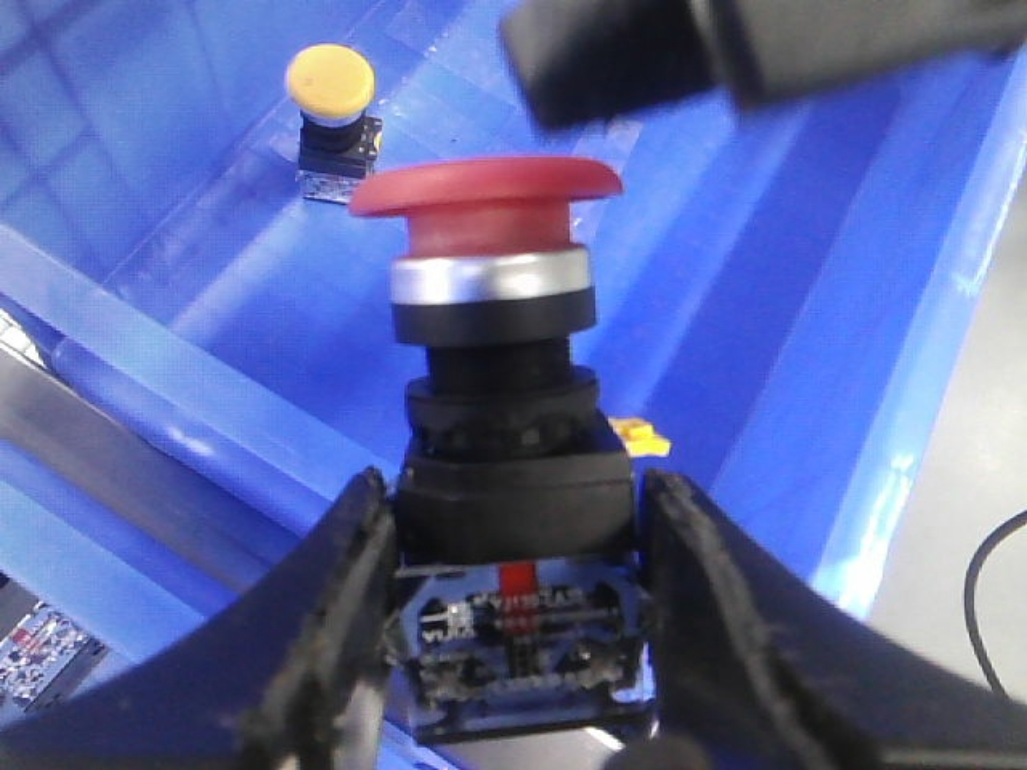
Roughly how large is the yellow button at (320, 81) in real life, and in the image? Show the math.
Real span ≈ 3.8 cm
Endpoints: (286, 81), (374, 81)
Span in pixels = 374 - 286 = 88 px
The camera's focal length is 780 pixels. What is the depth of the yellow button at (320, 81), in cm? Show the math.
Distance from the camera = focal length × real span / span in pixels = 780 × 3.8 / 88 = 33.7 cm
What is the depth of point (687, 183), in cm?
44.8
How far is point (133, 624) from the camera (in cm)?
17.3
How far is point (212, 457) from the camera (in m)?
0.21
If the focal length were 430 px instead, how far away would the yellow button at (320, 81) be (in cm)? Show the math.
Distance from the camera = focal length × real span / span in pixels = 430 × 3.8 / 88 = 18.6 cm
